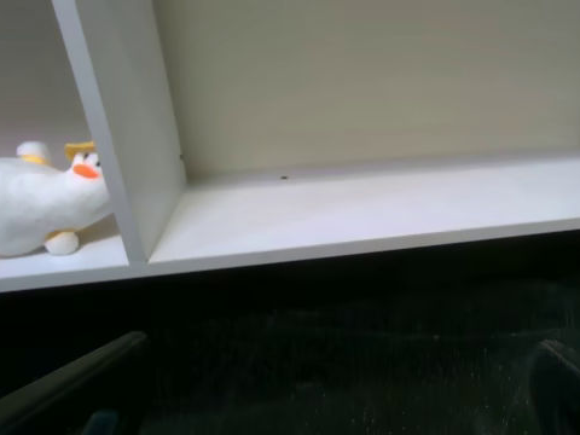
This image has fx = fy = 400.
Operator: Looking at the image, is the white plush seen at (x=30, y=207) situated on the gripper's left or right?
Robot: left
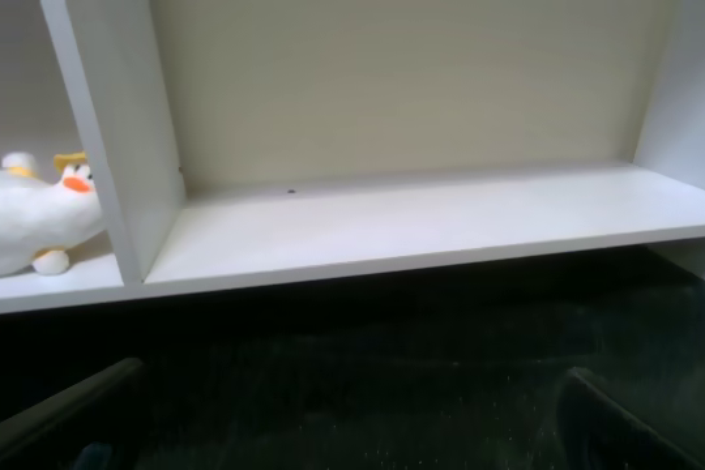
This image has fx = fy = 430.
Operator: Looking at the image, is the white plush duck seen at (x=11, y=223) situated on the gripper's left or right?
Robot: left
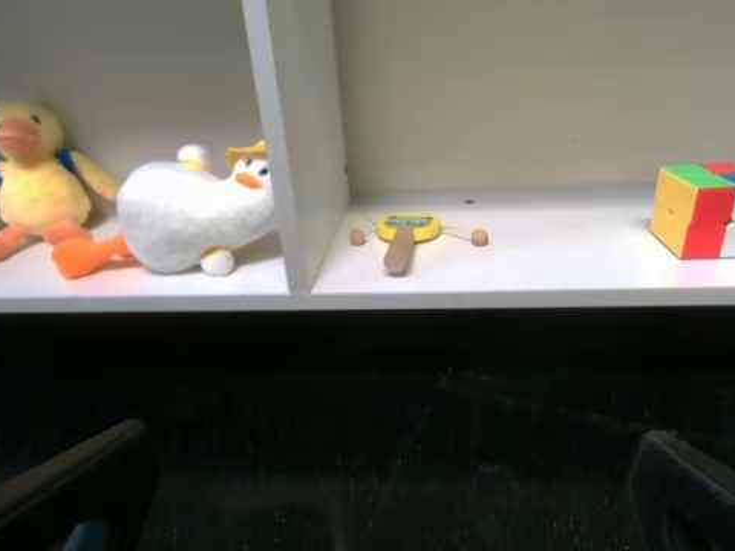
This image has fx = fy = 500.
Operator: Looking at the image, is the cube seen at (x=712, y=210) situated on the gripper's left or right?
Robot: right
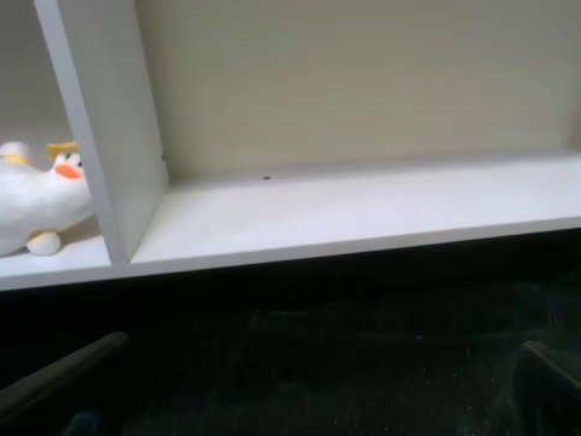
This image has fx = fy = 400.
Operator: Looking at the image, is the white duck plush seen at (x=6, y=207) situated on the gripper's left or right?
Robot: left
